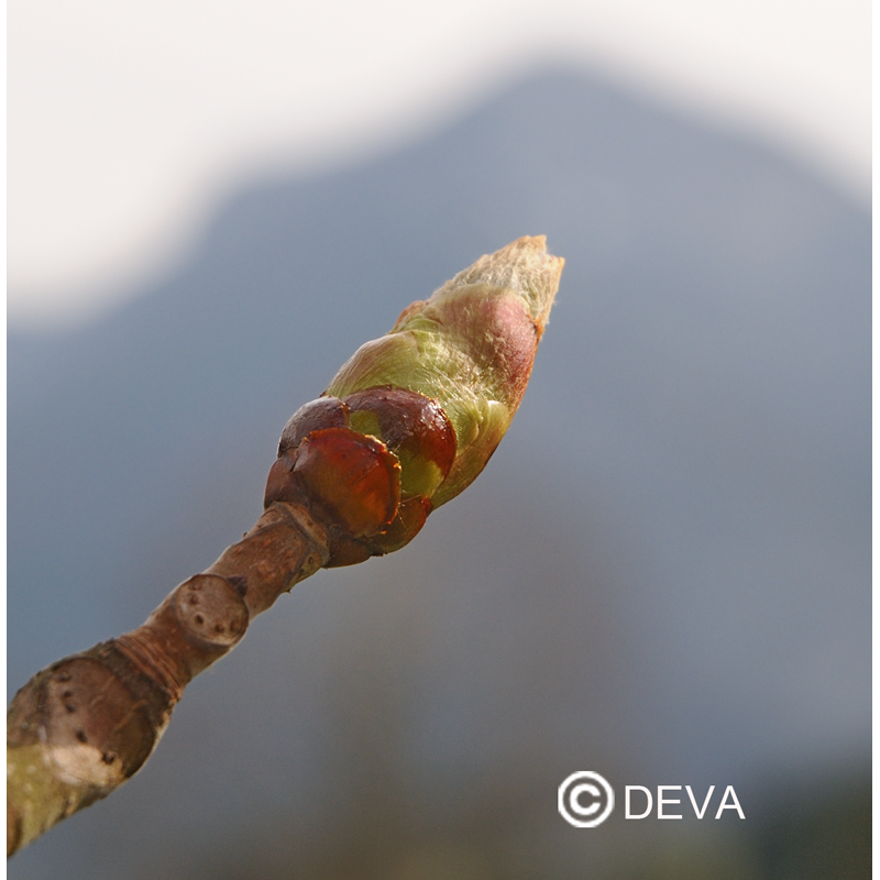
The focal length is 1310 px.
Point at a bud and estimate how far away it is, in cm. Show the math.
Position in the image: (419, 407)
Edge pixels: (323, 519), (548, 255)
Size in the image = sqrt((548 - 323)^2 + (519 - 255)^2) = 347 px
Physical size: about 2.8 cm
Distance from the camera = focal length * physical size / size in the image = 1310 * 2.8 / 347 = 10.6 cm
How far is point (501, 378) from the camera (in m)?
0.110
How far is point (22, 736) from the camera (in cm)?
8.5
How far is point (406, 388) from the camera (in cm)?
10.5
